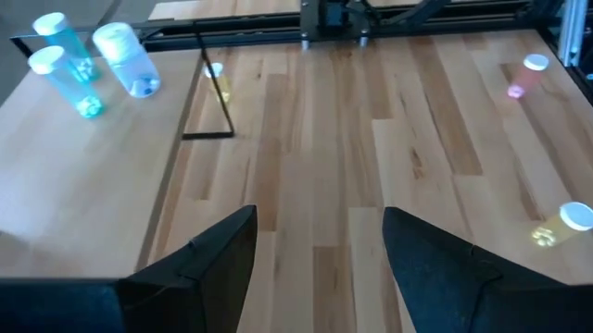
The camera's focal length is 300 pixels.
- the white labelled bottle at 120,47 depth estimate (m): 0.255
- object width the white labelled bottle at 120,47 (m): 0.034
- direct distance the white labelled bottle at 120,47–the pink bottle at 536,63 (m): 0.500
